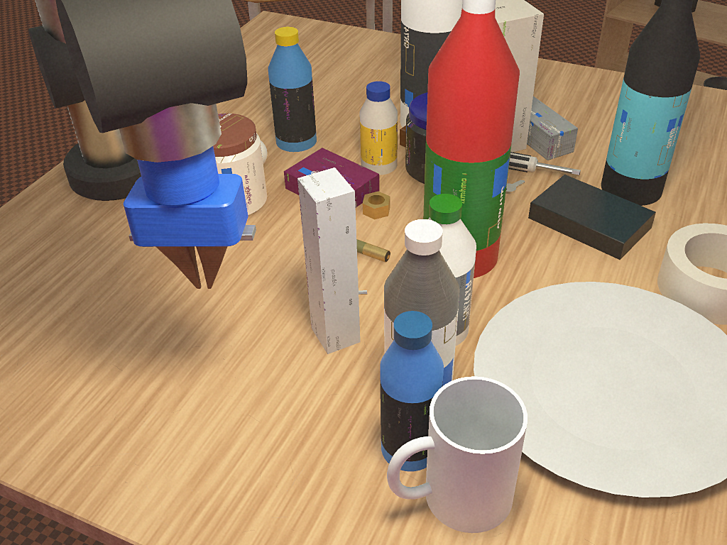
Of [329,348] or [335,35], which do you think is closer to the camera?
[329,348]

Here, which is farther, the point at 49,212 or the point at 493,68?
the point at 49,212

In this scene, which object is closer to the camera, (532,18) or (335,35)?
(532,18)

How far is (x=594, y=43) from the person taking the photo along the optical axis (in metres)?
2.90

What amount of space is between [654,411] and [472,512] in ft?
0.73

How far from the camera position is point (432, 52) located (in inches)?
40.30

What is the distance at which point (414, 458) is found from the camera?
67.7cm

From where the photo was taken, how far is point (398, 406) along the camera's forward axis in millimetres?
635

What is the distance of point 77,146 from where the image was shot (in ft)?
3.43

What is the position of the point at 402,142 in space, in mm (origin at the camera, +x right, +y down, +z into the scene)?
(54, -181, 1087)

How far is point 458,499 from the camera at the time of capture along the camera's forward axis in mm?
616

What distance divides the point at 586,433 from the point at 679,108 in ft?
1.34

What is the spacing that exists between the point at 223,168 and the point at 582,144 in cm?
50.1

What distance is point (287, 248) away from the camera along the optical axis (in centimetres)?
92.8

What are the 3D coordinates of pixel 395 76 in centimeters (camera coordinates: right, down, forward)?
(5.0, -31.2, 124.8)

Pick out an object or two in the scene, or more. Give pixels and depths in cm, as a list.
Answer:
- plate (614,387): 75.1 cm
- box (592,216): 92.0 cm

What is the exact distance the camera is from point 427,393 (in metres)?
0.62

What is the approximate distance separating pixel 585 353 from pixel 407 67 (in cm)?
47.8
